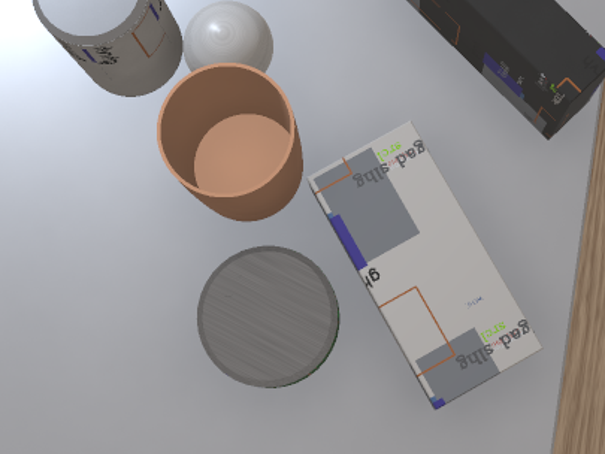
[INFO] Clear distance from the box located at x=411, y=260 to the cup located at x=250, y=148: 0.2 inches
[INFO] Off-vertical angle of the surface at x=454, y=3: 0°
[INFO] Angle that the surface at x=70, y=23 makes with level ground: 0°
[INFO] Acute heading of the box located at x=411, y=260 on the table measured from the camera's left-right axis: 61°
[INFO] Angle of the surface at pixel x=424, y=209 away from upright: 90°
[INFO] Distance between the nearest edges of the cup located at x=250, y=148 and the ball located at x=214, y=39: 0.3 inches
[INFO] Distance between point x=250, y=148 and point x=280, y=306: 4.3 inches
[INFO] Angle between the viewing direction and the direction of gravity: 9°
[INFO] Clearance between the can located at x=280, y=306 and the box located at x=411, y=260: 0.7 inches
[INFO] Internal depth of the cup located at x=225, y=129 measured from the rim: 4.0 inches
